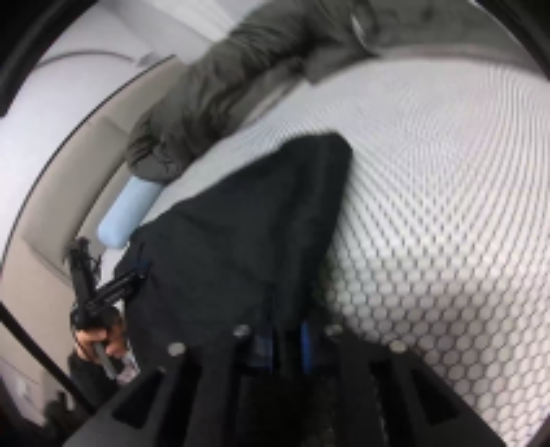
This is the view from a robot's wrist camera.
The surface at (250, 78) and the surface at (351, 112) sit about 45cm from each other.
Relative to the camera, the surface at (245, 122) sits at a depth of 53cm.
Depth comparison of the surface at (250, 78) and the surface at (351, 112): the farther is the surface at (250, 78).
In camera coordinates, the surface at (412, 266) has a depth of 11cm.
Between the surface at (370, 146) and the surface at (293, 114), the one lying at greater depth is the surface at (293, 114).
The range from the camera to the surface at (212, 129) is 57cm.
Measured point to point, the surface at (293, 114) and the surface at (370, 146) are 24cm apart.
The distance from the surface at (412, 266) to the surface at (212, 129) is 65cm.
